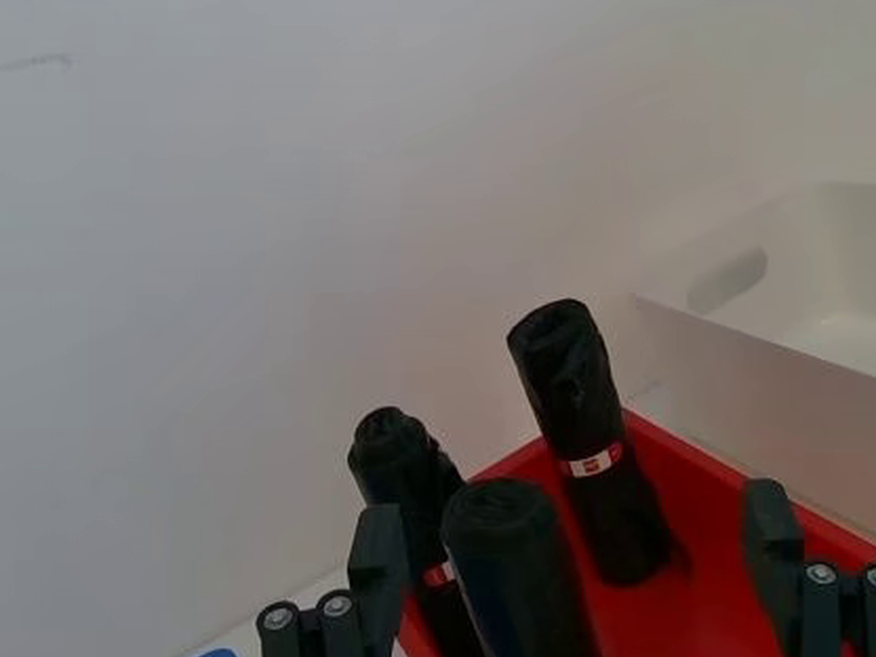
**How wide is the black roll at (556, 344) where the fingers would close on it? Tell me briefly.**
About 3.7 centimetres.

**What's the 3D distance the black roll at (556, 344) to the white box at (809, 321)? Tell me briefly.**
That's roughly 31.2 centimetres.

